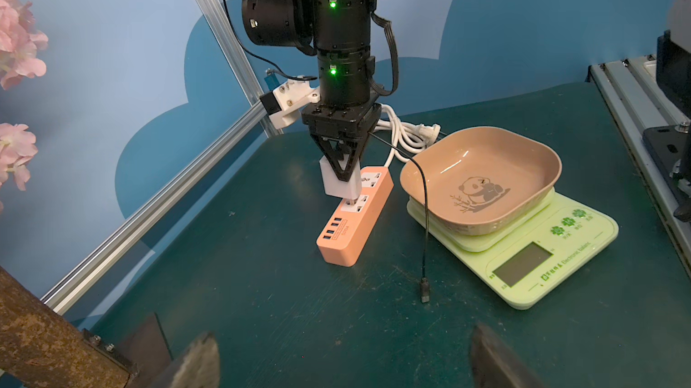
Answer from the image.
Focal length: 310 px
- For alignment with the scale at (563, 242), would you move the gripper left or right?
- Right, no doubt.
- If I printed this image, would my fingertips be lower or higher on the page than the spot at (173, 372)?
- The fingertips are higher in the image.
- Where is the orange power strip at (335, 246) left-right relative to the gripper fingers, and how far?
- My estimate is 0.7 cm to the left.
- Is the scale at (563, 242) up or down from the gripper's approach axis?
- In the gripper frame, pointing straight at the scale at (563, 242) requires the gripper to move down.
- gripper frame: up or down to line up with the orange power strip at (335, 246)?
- It's down.
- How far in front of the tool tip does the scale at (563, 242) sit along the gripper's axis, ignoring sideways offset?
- The scale at (563, 242): 16.1 cm.
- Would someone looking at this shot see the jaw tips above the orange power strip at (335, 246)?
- No.
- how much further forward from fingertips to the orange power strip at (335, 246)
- 22.1 cm in the pointing direction.
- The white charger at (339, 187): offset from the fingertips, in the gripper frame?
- It's 0.4 cm to the left, 12.3 cm down and 27.8 cm forward.
